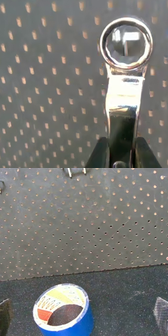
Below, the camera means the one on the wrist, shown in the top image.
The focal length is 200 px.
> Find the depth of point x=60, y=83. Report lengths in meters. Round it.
0.23 m
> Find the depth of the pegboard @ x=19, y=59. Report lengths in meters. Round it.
0.22 m
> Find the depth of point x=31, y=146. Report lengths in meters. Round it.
0.29 m
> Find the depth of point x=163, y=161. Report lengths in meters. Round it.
0.24 m
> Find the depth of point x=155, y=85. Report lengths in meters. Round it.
0.20 m
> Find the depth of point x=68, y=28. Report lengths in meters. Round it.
0.19 m
